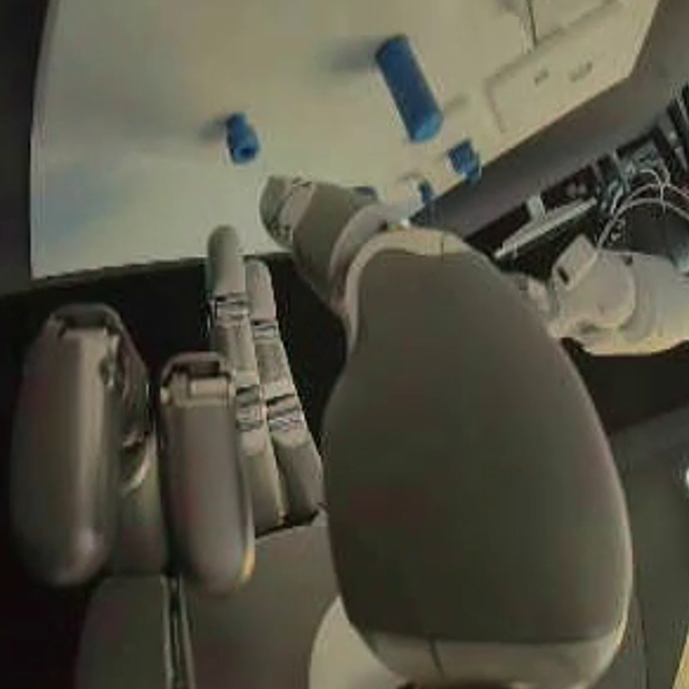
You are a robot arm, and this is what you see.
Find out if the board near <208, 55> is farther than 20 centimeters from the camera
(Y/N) N
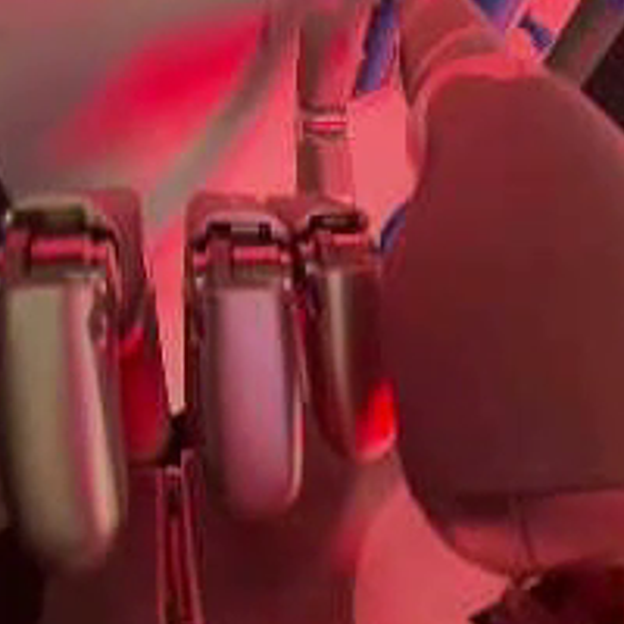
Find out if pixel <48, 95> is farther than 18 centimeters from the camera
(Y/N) N
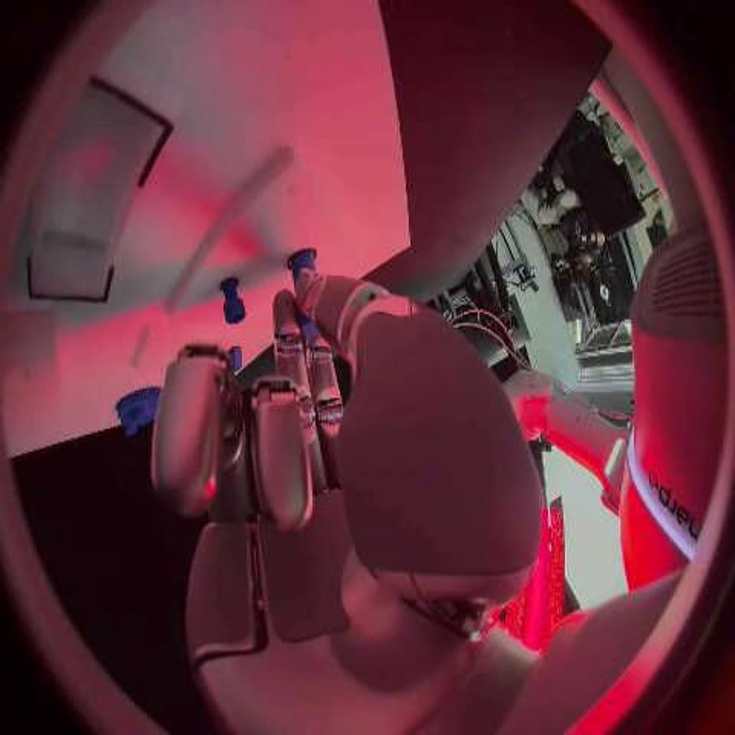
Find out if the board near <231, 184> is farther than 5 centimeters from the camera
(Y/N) Y
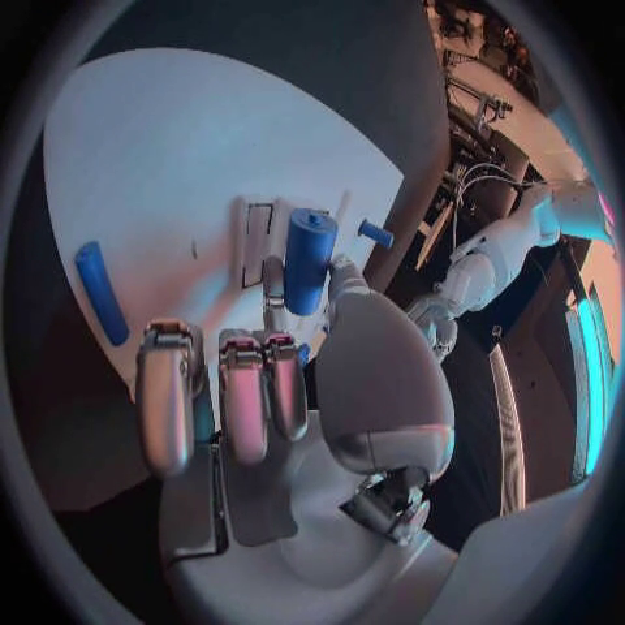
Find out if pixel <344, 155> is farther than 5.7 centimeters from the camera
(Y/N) Y
